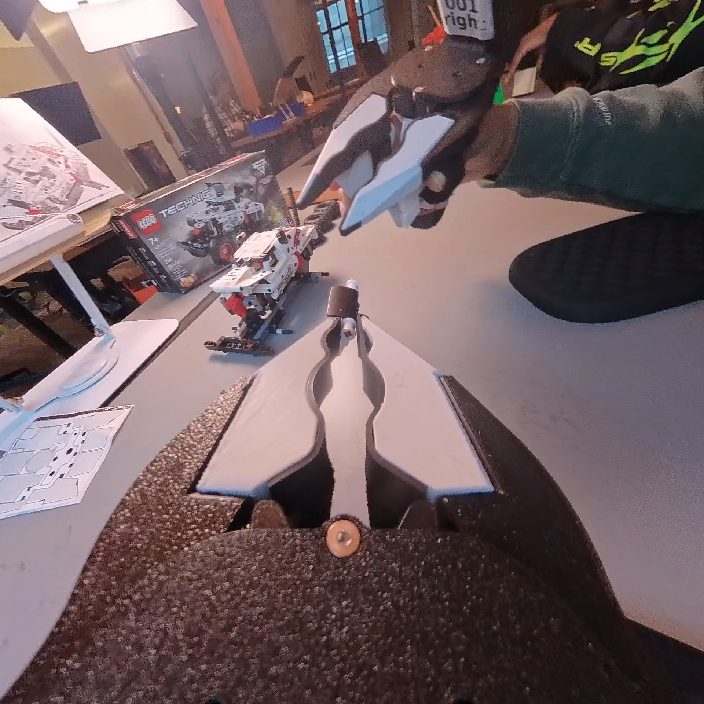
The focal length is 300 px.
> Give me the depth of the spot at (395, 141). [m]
0.240 m, roughly.
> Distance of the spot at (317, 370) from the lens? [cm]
It's roughly 9.9 cm from the lens.
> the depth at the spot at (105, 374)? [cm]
It's 38.7 cm away.
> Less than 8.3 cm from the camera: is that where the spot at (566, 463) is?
No.
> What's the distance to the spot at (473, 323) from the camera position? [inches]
I'd estimate 11.3 in.
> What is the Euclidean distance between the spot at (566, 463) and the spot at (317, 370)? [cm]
Roughly 17.6 cm.
